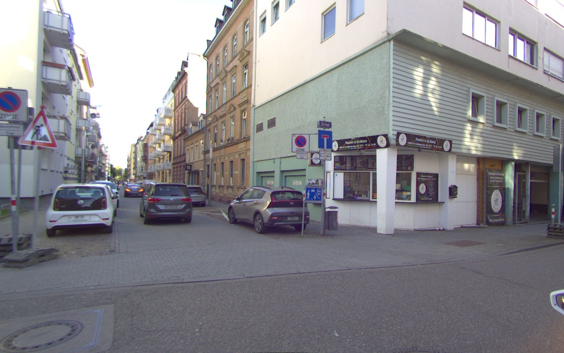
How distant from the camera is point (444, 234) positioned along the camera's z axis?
31.3ft

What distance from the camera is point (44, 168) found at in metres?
17.2

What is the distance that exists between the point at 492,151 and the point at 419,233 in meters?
5.95

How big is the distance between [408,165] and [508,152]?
6148 millimetres

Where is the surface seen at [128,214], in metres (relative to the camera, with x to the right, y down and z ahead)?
(-7.73, 1.69, 14.34)

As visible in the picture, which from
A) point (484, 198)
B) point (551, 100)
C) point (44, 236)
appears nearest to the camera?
point (44, 236)

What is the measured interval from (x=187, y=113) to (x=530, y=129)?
34.5 meters

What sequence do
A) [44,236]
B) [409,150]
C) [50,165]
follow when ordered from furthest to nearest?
[50,165] → [409,150] → [44,236]

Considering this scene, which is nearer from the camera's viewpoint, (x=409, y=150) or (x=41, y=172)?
(x=409, y=150)

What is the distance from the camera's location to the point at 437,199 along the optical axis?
11.6 meters

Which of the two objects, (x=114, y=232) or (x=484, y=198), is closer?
(x=114, y=232)

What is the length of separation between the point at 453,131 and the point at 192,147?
28.9 m

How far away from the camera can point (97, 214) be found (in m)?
8.47

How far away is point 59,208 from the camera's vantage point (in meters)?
8.09

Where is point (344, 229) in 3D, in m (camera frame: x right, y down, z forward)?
(2.15, 1.75, 10.32)

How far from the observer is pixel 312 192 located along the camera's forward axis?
9.23 meters

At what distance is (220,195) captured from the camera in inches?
962

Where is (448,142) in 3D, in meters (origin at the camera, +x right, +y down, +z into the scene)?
(6.29, -1.33, 11.06)

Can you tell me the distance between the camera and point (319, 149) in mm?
9371

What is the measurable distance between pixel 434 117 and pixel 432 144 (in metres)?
0.95

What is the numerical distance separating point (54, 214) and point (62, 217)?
0.69ft

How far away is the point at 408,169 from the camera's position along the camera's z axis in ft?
36.2

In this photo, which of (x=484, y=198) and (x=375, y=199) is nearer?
(x=375, y=199)
